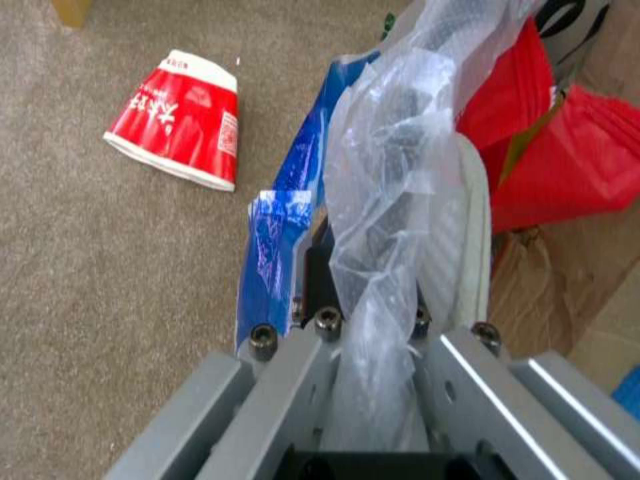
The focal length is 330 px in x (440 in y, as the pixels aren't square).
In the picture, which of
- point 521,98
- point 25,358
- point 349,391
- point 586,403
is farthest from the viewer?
point 25,358

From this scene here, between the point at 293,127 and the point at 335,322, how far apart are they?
0.382m

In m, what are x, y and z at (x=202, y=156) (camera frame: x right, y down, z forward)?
(-0.137, -0.074, 0.381)

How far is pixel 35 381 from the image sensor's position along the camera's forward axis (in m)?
0.313

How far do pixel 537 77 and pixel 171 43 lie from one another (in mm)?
482

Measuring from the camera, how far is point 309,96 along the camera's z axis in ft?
1.559

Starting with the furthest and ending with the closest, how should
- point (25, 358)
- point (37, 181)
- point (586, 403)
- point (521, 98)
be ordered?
point (37, 181)
point (25, 358)
point (521, 98)
point (586, 403)

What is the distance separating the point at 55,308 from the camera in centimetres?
33.4

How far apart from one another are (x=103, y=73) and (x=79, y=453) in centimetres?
34.3

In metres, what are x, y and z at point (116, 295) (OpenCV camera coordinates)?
(-0.219, 0.044, 0.348)

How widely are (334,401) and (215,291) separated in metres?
0.300

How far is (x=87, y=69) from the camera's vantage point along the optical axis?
0.425 meters

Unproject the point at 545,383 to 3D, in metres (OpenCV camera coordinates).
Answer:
(0.051, 0.024, 0.074)

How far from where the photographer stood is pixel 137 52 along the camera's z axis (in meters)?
0.447

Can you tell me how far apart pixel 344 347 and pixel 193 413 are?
44 millimetres

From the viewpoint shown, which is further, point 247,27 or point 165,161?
point 247,27

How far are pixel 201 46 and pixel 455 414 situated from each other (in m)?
0.501

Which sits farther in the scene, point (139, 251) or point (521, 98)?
point (139, 251)

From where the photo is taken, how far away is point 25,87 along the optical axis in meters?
0.402

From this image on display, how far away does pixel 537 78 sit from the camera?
0.112m

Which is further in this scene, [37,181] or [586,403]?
[37,181]

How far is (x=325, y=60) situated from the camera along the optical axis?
0.503 m

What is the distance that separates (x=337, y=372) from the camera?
9.7 cm
